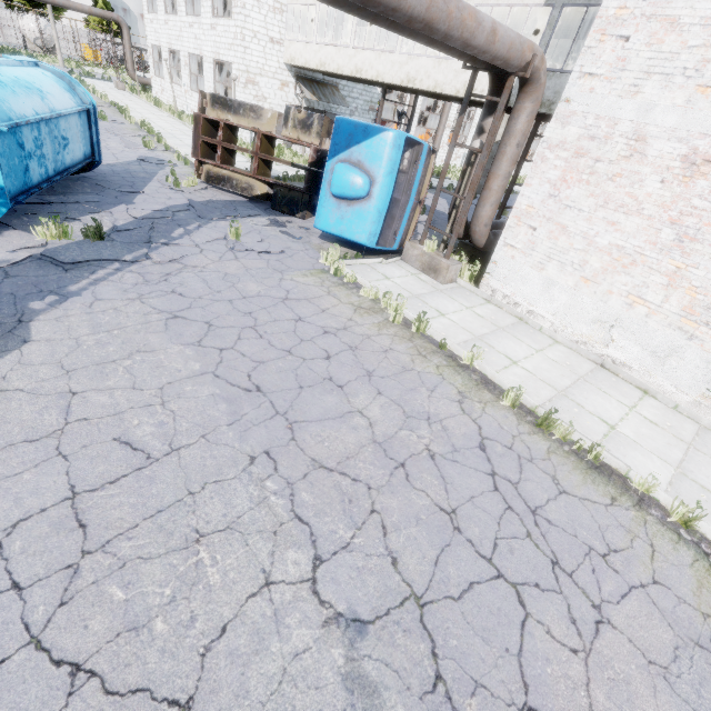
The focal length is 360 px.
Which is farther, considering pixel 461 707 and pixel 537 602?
pixel 537 602

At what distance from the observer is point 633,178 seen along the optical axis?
6930 mm

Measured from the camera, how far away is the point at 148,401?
471cm

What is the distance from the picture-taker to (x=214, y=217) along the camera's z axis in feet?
35.5

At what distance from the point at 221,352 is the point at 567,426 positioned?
577 centimetres

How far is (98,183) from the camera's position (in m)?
10.9

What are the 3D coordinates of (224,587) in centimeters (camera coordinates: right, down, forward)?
(-118, 209, 321)

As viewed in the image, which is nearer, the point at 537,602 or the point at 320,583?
the point at 320,583

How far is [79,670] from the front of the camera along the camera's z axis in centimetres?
261

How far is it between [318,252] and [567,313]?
661cm

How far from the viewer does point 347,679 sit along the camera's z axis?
2867 millimetres

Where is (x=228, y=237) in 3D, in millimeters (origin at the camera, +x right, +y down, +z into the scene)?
(-3452, -3211, 9648)

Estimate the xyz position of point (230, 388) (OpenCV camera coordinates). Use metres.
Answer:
(-1.83, 0.48, 5.20)

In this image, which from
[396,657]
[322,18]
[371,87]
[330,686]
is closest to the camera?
[330,686]

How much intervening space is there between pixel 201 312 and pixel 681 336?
30.3 feet

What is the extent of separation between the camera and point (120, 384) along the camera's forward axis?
4848 millimetres

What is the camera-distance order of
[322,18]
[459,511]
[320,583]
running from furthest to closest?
1. [322,18]
2. [459,511]
3. [320,583]

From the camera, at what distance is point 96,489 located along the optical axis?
3674 mm

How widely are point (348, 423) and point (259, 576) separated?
87.4 inches

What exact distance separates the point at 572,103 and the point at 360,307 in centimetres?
608

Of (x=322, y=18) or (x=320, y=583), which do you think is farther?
(x=322, y=18)

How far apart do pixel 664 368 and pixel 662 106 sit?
489 cm

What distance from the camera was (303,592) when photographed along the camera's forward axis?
3.30m
